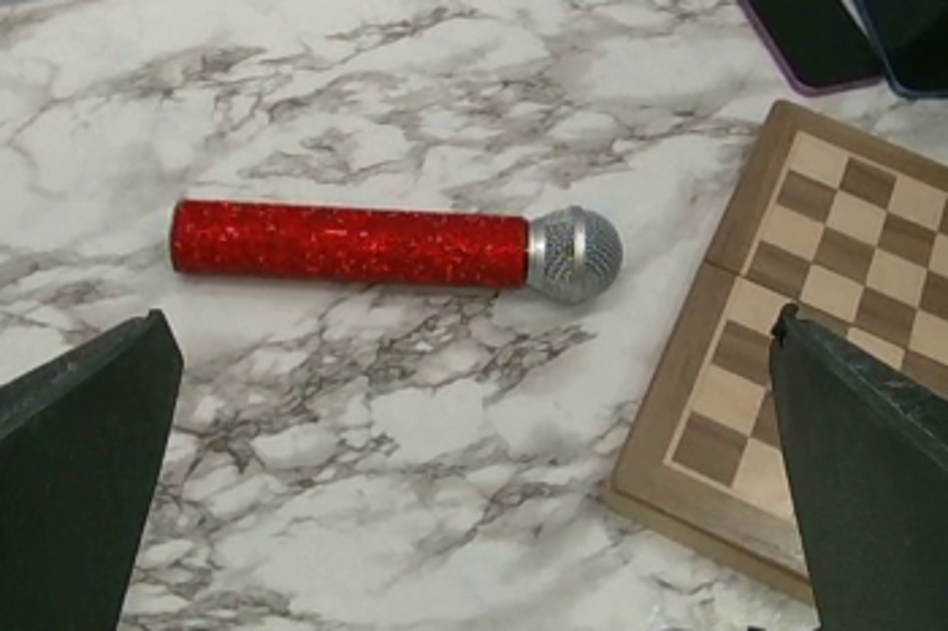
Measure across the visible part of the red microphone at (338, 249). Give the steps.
Real size ≈ 23.2 cm
Endpoints: (169, 246), (621, 255)
Apparent size = √((621 − 169)² + (255 − 246)²) = 452 px
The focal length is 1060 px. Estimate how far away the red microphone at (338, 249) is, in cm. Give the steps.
Depth = focal length × real size ÷ apparent size = 1060 × 23.2 ÷ 452 = 54.4 cm
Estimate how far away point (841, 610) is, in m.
0.119
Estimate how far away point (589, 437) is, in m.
0.536
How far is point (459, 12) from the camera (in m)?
0.709
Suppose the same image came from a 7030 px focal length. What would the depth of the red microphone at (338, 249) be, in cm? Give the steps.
Depth = focal length × real size ÷ apparent size = 7030 × 23.2 ÷ 452 = 360.8 cm
